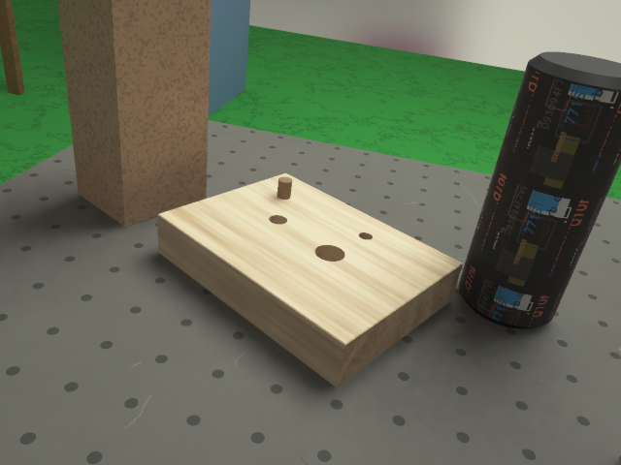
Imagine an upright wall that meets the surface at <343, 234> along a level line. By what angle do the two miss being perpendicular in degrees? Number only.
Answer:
0
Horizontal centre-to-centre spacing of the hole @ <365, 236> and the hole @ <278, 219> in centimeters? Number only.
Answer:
5.0
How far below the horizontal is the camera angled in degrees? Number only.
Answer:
30
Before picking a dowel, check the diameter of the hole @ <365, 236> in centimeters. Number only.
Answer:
0.8
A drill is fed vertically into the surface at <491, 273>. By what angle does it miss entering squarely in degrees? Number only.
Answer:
90
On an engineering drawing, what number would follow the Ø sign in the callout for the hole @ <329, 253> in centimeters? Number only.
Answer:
1.6
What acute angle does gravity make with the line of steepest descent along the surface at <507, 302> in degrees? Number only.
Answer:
0
